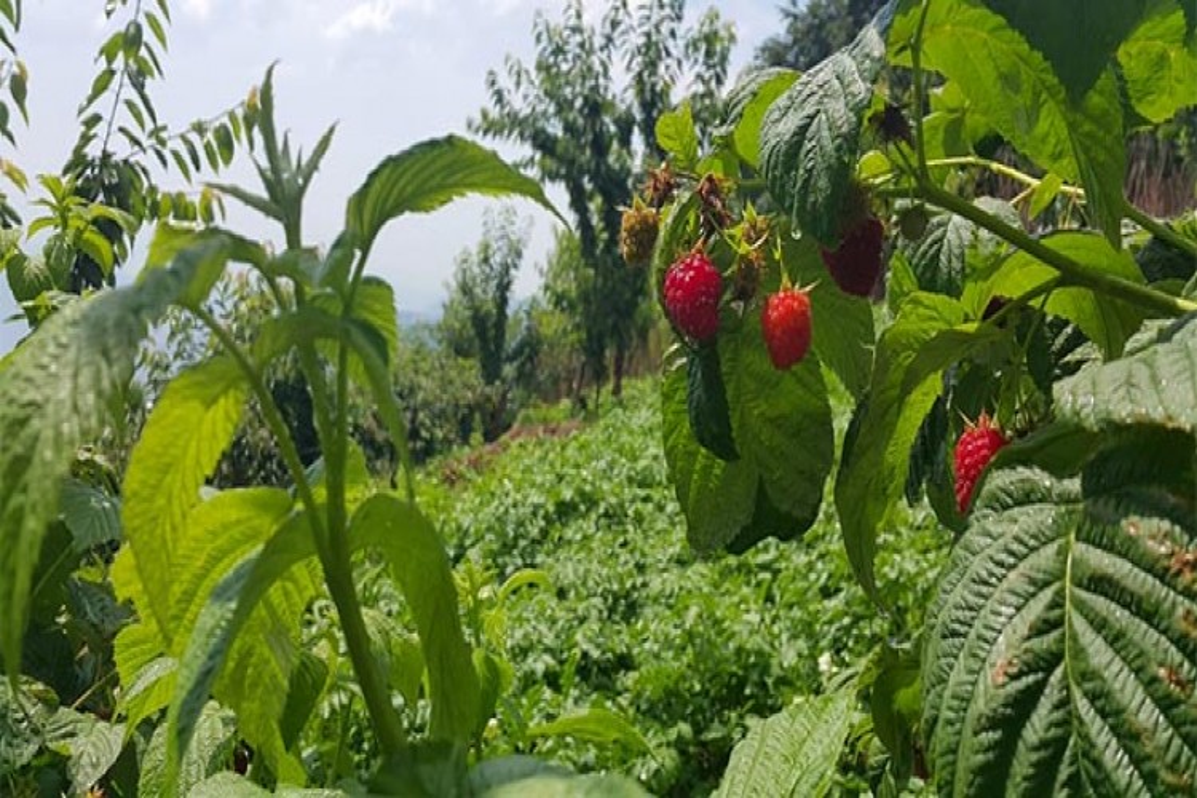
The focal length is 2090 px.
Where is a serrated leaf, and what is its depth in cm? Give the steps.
Location: (896, 418)
Edges: (848, 559), (940, 297)
Span in pixels = √((940 − 848)² + (559 − 297)²) = 278 px
Real span ≈ 6.6 cm
Distance from the camera = focal length × real span ÷ span in pixels = 2090 × 6.6 ÷ 278 = 49.6 cm
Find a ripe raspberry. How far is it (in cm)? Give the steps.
Location: (975, 457)
Edges: (956, 508), (988, 415)
Span in pixels = √((988 − 956)² + (508 − 415)²) = 98 px
Real span ≈ 2.3 cm
Distance from the camera = focal length × real span ÷ span in pixels = 2090 × 2.3 ÷ 98 = 49.1 cm
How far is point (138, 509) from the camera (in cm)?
34.4
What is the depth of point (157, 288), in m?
0.302
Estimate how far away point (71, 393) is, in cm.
29.4
